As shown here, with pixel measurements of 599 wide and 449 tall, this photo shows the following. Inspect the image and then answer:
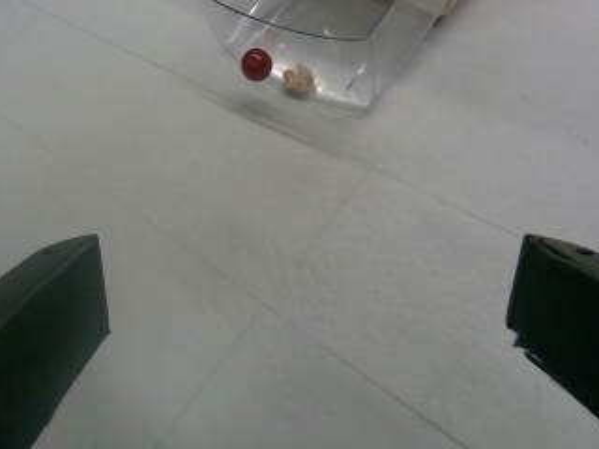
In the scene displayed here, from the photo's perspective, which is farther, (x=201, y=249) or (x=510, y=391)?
(x=201, y=249)

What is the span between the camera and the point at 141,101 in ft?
0.84

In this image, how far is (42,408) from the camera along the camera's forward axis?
6.4 cm

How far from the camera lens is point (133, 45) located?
284 millimetres

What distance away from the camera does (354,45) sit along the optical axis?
265 millimetres

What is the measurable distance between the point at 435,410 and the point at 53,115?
27.7 cm

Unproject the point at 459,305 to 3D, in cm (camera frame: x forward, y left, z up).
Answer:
(18.0, -6.8, -3.5)

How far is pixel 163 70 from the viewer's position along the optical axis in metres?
0.27

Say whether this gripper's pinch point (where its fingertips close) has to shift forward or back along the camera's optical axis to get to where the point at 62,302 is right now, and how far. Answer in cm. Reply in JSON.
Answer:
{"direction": "back", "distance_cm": 4.4}

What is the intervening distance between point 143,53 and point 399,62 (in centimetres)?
17.5

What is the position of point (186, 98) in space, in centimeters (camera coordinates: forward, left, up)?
(25.4, 7.2, 8.0)

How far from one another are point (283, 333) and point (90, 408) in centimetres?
8.9

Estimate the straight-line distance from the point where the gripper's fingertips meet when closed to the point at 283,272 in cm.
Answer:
8.2

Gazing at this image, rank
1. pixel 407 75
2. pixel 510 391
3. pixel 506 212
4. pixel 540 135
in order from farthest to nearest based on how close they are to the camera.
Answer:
pixel 407 75
pixel 540 135
pixel 506 212
pixel 510 391

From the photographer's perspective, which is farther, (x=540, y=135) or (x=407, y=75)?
(x=407, y=75)

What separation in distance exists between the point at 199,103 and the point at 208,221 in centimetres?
8.6

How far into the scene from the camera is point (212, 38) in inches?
11.04

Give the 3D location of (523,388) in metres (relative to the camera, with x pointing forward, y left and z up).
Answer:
(0.164, -0.086, -0.063)

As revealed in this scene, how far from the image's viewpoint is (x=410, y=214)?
0.20 m

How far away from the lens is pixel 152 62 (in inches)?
10.76

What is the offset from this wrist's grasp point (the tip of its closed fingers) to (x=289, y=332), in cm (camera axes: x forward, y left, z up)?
(6.7, 0.5, -4.1)

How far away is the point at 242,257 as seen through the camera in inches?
7.80

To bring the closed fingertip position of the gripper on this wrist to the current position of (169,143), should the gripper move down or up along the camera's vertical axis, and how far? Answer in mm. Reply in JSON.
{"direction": "up", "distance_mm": 55}

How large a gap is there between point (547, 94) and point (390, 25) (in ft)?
0.34

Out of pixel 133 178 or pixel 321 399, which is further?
pixel 133 178

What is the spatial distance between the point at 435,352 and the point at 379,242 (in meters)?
0.05

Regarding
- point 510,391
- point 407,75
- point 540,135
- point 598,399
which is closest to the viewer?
point 598,399
